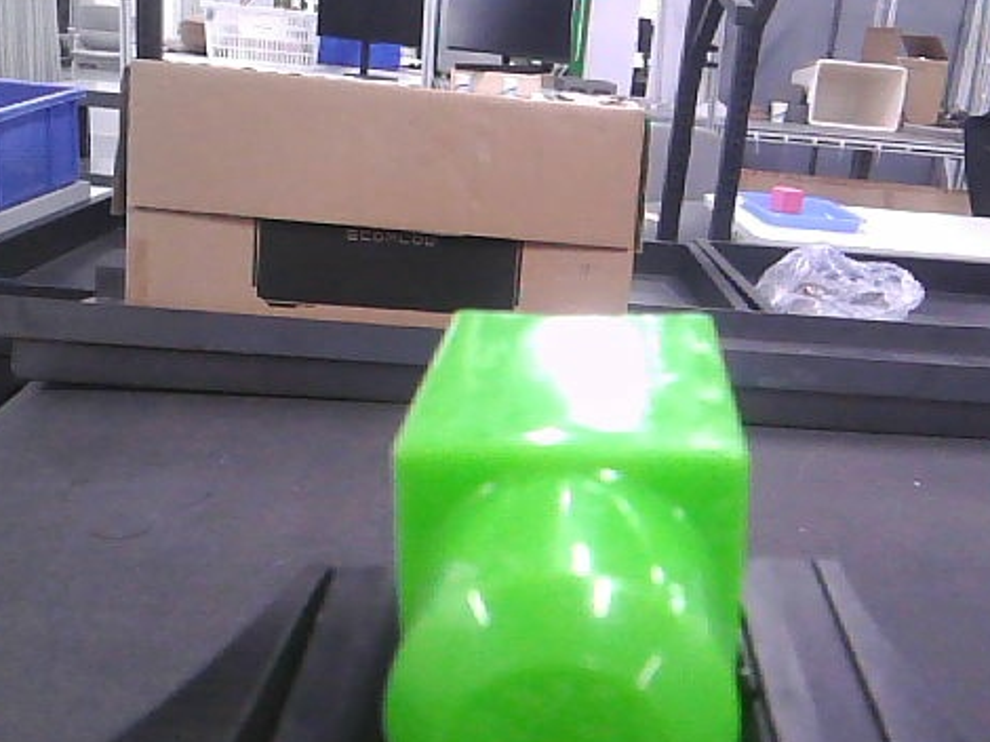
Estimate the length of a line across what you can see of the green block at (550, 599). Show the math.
Physical span ≈ 3.0 cm
Endpoints: (398, 598), (741, 601)
Apparent span = √((741 - 398)² + (601 - 598)²) = 343 px
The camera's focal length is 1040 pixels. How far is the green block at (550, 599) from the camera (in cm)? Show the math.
Depth = focal length · physical span / apparent span = 1040 · 3.0 / 343 = 9.1 cm
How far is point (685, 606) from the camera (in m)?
0.09
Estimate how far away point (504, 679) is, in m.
0.08
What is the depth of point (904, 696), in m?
0.09
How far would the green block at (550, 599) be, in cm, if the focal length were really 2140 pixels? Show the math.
Depth = focal length · physical span / apparent span = 2140 · 3.0 / 343 = 18.7 cm
